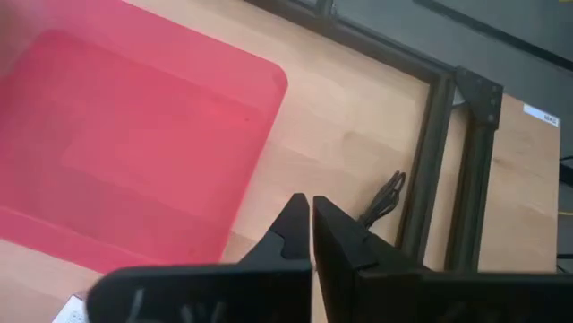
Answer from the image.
[request] If someone wants the gripper to back off from the dark frame rail at 435,169, which way, right or left, should they move it in the camera's view?
[reply] left
[request] Which way does the pink bin at 116,152 travel if it's shoved inward, toward the photo's middle, right or left?
[reply] right
[request] Could a small leftward step, from the camera's view, help line the gripper up with the dark frame rail at 435,169?
[reply] no
